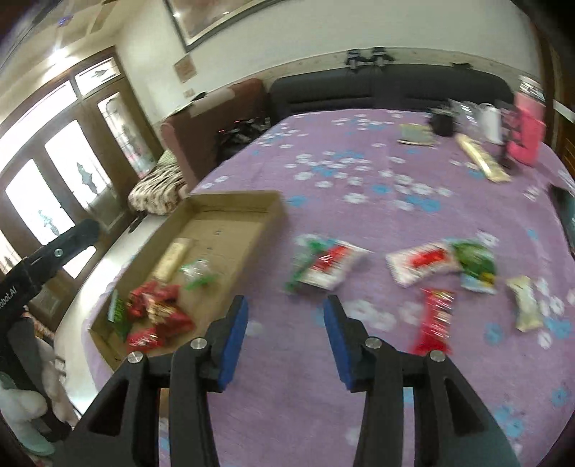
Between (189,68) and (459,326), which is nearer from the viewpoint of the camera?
(459,326)

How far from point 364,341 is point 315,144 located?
1.488ft

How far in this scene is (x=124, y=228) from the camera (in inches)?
94.07

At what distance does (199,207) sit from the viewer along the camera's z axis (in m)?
0.38

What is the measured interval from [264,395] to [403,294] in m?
0.15

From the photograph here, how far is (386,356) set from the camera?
6.7 cm

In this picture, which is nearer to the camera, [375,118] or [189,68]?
[375,118]

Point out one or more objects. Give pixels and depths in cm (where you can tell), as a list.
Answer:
- green packet (474, 266): 14.8 cm
- beige bar (526, 304)
- shallow cardboard box (234, 200): 33.5 cm
- red bar (435, 319): 14.1 cm

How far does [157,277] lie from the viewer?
0.921ft

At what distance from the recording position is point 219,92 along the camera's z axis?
1256 millimetres

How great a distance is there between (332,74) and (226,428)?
1.66 metres

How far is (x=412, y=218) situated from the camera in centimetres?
23.6

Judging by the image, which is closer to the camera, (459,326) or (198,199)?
(459,326)

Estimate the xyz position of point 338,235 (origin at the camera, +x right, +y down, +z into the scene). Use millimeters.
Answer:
(61, -9, 256)

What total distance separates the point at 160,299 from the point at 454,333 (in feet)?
0.98

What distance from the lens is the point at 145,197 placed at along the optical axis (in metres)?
1.87

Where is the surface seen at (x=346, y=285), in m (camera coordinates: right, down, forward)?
(0.059, 0.041, 0.209)

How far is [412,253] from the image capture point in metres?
0.20
